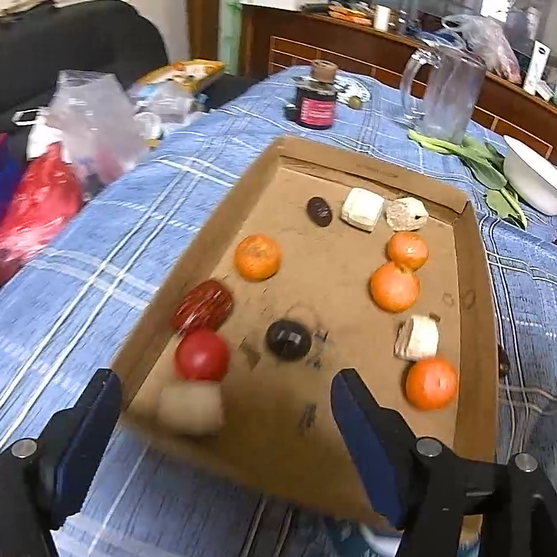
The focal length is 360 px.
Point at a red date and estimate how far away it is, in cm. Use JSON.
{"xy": [207, 304], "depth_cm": 21.2}
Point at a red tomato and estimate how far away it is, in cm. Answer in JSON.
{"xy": [200, 355], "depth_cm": 18.8}
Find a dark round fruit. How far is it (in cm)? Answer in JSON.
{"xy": [286, 339], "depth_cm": 20.1}
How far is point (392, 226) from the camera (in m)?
0.302
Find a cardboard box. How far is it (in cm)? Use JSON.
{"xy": [279, 443], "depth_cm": 17.8}
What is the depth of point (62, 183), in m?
0.627
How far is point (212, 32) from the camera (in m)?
1.270
